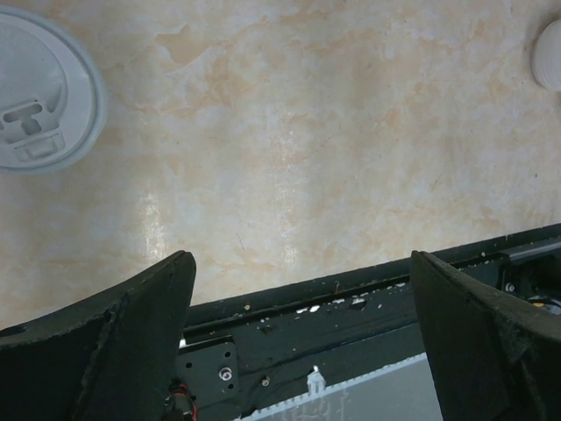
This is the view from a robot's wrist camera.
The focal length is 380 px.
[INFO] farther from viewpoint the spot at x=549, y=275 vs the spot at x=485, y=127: the spot at x=549, y=275
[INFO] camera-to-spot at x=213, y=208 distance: 37 cm
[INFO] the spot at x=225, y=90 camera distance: 35 cm
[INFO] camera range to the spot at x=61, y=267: 33 cm
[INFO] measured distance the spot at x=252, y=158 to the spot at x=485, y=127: 32 cm
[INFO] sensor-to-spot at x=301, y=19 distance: 36 cm
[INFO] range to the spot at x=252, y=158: 37 cm
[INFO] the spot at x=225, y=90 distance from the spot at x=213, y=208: 11 cm
